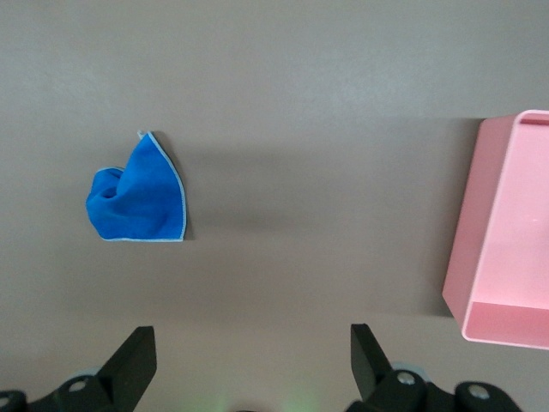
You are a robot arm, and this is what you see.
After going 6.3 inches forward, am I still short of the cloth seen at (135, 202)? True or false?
True

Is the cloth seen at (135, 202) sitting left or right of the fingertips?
Left

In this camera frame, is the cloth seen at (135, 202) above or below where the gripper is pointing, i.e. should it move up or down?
Up

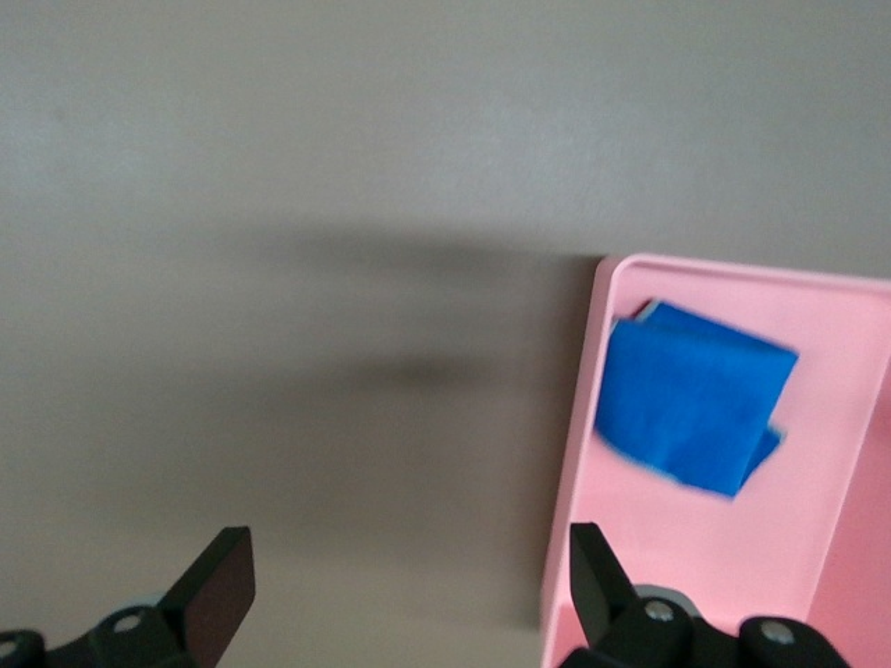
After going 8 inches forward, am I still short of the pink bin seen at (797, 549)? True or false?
True

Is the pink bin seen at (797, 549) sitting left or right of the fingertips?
Right

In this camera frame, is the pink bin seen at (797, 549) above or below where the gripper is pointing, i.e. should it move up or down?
Down

